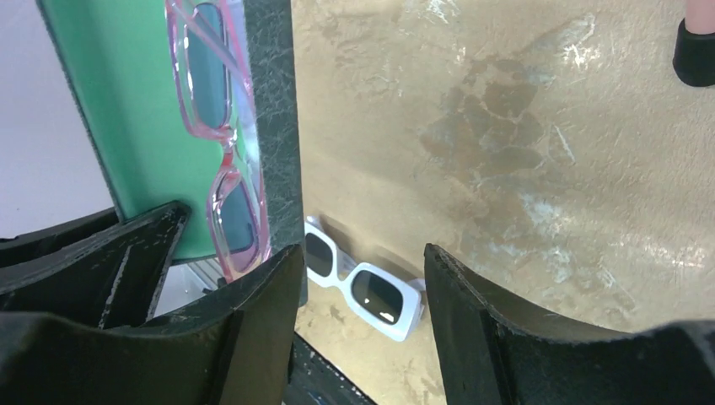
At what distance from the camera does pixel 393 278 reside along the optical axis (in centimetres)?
27.6

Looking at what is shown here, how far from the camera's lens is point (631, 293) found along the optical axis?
18.0 cm

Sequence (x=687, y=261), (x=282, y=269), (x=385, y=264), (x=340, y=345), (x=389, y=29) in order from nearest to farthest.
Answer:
(x=282, y=269) → (x=687, y=261) → (x=389, y=29) → (x=385, y=264) → (x=340, y=345)

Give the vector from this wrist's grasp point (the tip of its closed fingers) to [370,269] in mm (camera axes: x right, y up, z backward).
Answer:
(7, -23, -140)

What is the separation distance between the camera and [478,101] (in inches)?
8.50

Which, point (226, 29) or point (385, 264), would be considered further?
point (385, 264)

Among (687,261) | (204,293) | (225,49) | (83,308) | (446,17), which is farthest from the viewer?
(204,293)

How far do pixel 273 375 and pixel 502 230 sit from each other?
165 mm

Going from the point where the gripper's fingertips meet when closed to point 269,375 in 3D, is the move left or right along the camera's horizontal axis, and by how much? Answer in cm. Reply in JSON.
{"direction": "left", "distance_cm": 2.5}

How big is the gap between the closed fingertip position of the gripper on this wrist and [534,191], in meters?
0.12

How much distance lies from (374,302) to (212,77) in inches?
7.99

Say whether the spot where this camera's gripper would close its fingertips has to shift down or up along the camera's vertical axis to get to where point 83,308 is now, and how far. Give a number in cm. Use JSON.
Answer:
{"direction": "down", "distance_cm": 2.5}

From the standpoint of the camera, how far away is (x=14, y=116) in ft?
1.64

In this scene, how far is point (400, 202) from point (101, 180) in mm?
553

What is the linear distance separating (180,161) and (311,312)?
10.26 inches

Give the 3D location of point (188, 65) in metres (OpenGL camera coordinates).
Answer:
(-0.069, 0.055, -0.142)

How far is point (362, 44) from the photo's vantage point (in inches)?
10.69

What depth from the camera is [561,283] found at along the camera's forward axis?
0.20 m

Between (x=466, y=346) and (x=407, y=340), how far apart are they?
0.23m

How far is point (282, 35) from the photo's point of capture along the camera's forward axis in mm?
122

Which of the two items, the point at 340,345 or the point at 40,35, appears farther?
the point at 40,35

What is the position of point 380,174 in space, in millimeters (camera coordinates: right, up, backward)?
(13, 26, -287)

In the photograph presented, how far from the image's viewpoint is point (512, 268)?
224 millimetres

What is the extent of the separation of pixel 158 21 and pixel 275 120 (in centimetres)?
8.5

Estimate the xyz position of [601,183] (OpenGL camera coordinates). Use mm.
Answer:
(117, 12, -179)

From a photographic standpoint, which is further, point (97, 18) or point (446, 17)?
point (446, 17)

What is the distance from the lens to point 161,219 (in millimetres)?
204
